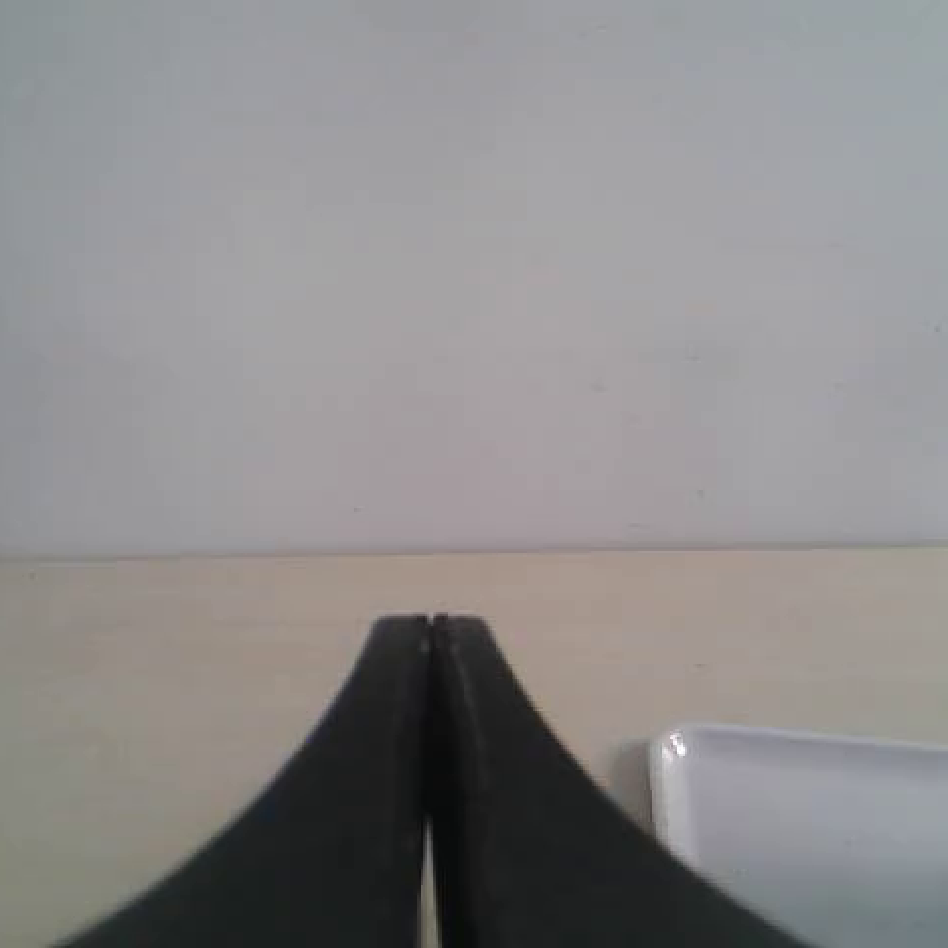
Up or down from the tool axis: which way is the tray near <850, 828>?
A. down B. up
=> A
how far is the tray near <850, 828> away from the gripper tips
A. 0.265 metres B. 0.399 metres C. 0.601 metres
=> B
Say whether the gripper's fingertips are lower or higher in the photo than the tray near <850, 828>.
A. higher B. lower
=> A
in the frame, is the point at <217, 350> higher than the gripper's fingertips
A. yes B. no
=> A
